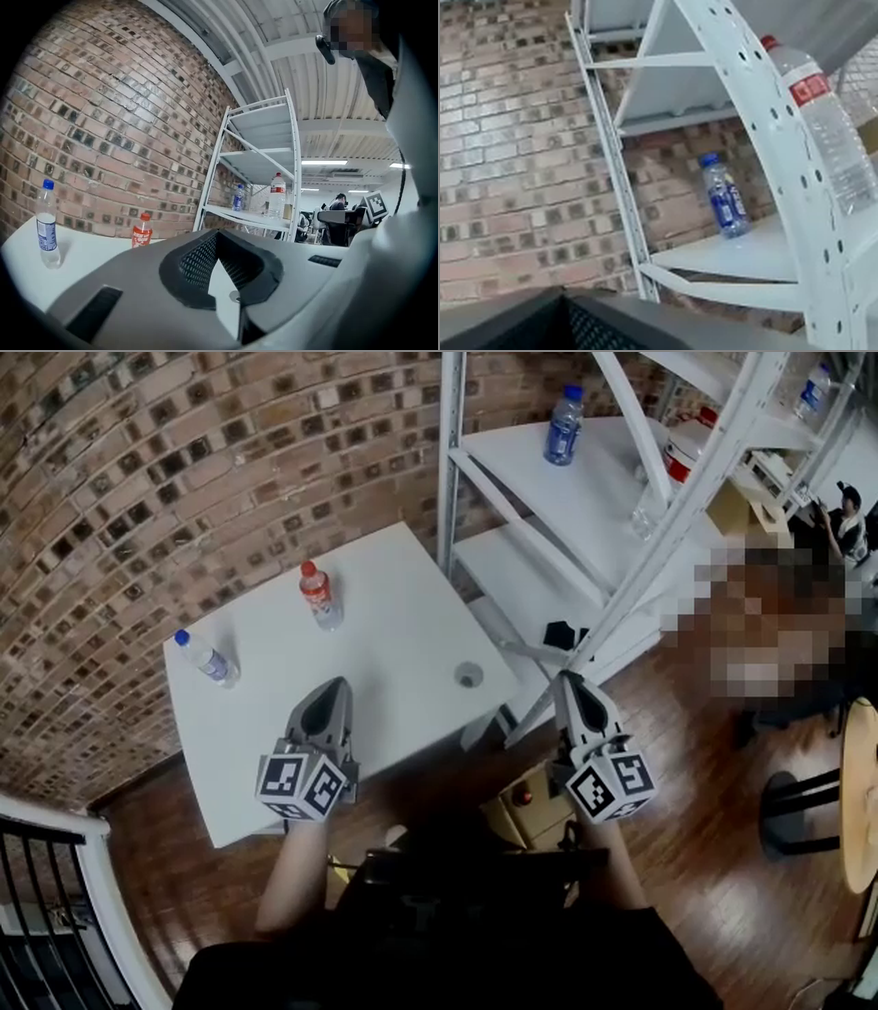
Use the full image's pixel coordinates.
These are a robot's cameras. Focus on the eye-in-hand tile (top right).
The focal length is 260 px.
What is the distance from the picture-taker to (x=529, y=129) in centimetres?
77.8

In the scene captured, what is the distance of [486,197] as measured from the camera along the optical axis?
2.212 feet

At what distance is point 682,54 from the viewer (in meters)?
0.318

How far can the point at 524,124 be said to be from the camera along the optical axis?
777 millimetres

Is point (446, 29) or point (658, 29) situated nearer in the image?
point (658, 29)

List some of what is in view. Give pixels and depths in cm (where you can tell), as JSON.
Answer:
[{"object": "large bottle", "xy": [828, 126]}, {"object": "white metal shelf", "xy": [768, 102], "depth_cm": 22.7}, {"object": "blue bottle", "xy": [725, 194], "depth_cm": 64.9}]

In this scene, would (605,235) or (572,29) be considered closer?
(605,235)

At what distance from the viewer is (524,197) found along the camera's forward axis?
71.5cm

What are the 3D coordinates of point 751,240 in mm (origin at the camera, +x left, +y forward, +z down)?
(-191, 544, 131)

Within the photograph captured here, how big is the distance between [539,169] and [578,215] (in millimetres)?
196

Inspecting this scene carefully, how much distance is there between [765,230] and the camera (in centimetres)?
61.4

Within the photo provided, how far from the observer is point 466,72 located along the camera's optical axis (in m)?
0.755

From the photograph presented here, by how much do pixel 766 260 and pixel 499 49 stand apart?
1095 millimetres

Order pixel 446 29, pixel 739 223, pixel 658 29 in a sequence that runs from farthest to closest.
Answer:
pixel 446 29
pixel 739 223
pixel 658 29

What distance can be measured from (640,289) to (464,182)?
2.103 feet

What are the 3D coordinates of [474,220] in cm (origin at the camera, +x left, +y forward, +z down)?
(54.8, 64.4, 15.3)

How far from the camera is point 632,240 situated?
0.734m

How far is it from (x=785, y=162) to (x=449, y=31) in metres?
1.303
